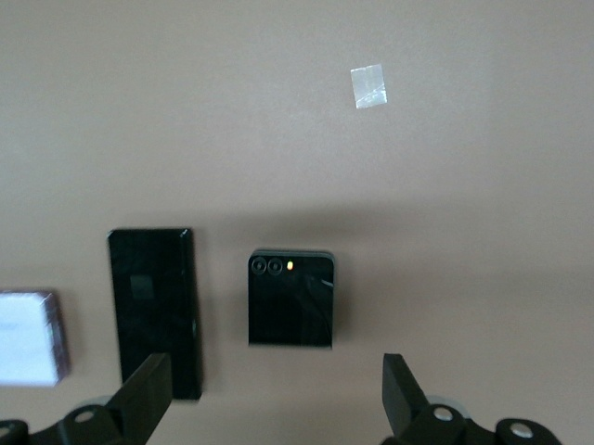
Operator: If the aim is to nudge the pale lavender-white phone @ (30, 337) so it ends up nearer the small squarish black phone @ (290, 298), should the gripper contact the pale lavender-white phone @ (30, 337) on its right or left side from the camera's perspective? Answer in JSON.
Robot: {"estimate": "left"}
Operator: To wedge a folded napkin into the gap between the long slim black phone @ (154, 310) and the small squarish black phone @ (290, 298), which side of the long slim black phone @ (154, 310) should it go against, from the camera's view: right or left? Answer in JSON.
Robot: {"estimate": "right"}
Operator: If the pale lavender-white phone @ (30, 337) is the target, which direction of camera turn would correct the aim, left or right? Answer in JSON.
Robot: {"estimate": "left"}
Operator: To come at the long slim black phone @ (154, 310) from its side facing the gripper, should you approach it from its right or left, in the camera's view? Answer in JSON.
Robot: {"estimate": "right"}
